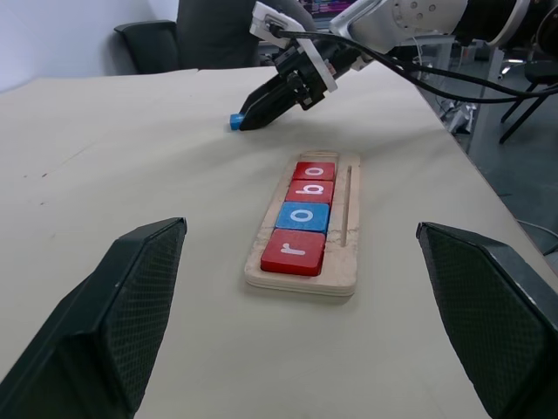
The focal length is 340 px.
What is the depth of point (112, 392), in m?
0.063
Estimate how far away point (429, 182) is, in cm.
27.3
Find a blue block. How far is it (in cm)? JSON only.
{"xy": [297, 216], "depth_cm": 22.3}
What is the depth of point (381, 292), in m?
0.178
